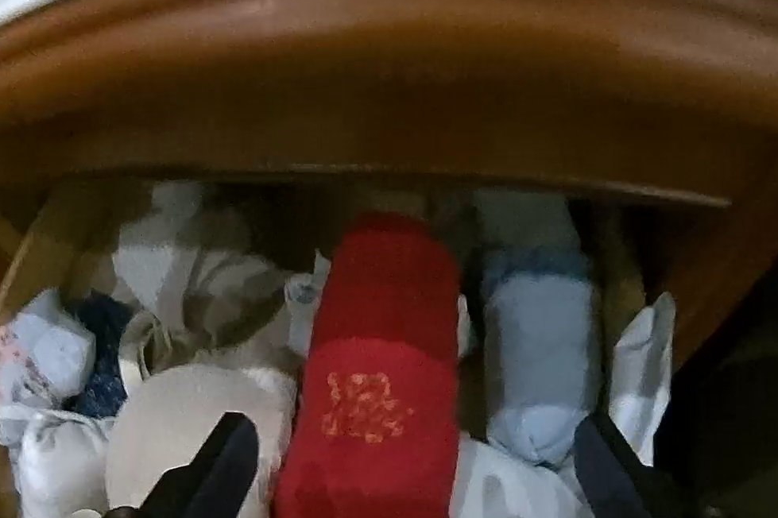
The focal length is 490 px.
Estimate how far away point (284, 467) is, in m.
0.156
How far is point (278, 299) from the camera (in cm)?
28.2
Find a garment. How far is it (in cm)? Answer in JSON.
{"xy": [367, 475], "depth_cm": 14.5}
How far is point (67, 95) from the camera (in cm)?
8.6
